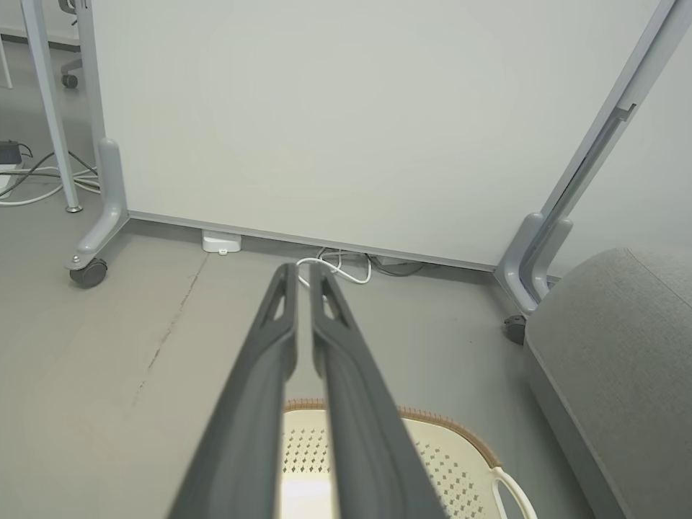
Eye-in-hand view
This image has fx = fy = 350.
(1) How far away from the viewer does point 106,138 sit?
Solution: 671 millimetres
(2) Can you tell me whether point 643,484 or point 293,158 is closer to the camera?
Solution: point 643,484
(3) So which is further, point 100,494 or point 76,145?
Solution: point 76,145
(4) Order point 94,427 and point 572,313 by distance to the camera: which is closest?
Solution: point 94,427
(5) I'd like to know the distance between point 293,158 and point 94,427.
Solution: 577 millimetres
